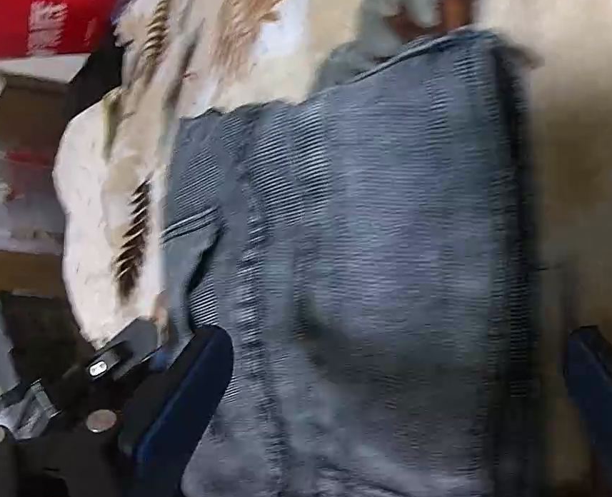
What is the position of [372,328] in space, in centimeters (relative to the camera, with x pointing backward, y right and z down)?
(-12.9, 1.9, 2.4)

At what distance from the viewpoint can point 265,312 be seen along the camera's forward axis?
6.52 inches

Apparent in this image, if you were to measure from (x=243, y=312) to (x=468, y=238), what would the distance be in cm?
9.9

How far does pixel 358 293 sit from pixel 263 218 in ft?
0.18

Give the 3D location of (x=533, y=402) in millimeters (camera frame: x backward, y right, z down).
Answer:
(-103, 59, 44)

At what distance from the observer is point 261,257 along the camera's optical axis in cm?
17.0

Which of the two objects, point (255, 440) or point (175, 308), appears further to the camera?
point (175, 308)

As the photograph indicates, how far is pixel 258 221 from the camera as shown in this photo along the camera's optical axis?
173 millimetres

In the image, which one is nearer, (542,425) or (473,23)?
(542,425)

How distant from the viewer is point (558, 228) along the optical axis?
0.10m

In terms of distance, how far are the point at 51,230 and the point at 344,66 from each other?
133.0 centimetres

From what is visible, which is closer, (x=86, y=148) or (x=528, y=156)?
(x=528, y=156)

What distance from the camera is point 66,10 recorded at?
66.1 centimetres

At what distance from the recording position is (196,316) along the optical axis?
0.675 ft

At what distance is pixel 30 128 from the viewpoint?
1.22 metres

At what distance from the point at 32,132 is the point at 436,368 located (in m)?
1.52

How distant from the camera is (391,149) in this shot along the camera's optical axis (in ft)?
0.40

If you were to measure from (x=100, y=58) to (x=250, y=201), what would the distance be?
83.3 centimetres

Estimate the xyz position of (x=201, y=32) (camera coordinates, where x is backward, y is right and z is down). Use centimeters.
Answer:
(-42.8, -12.2, -22.8)

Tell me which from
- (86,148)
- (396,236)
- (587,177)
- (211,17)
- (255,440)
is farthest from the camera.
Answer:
(86,148)

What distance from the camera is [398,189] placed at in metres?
0.12

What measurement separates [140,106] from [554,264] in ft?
2.03

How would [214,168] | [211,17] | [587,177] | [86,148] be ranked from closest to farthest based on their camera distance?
[587,177] → [214,168] → [211,17] → [86,148]
